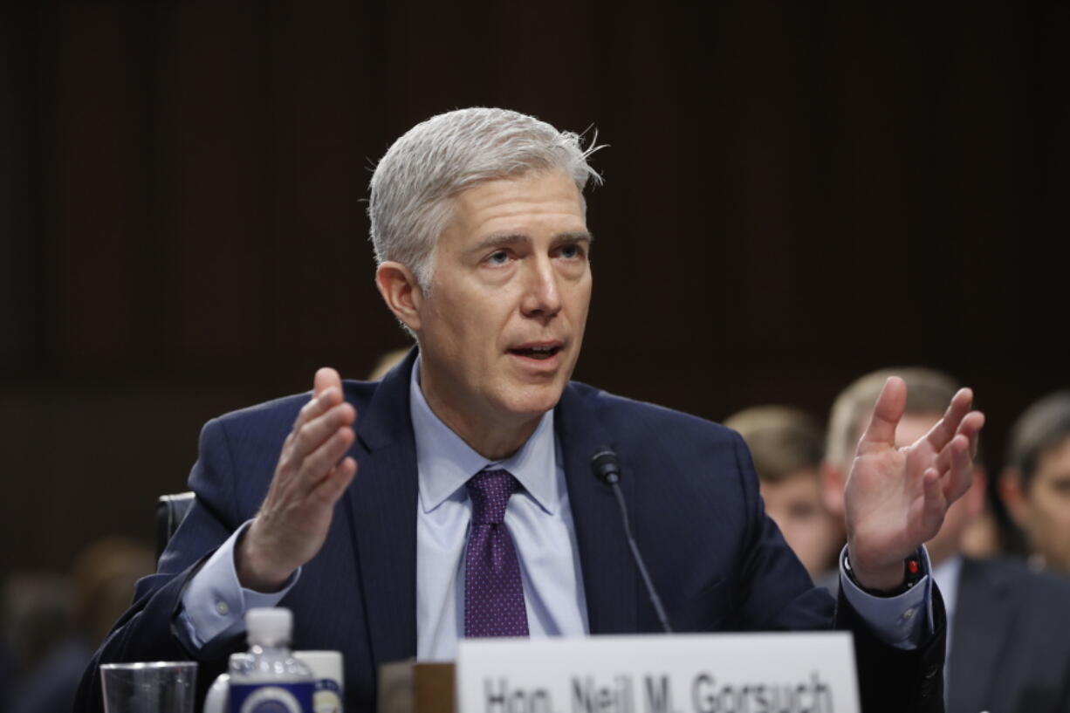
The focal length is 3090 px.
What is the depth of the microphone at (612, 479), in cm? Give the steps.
Opposite edges: (603, 447), (663, 630)
Real size across the view ≈ 28.2 cm
Size in the image = sqrt((663 - 603)^2 + (630 - 447)^2) = 193 px
Depth = focal length * real size / size in the image = 3090 * 28.2 / 193 = 451.5 cm
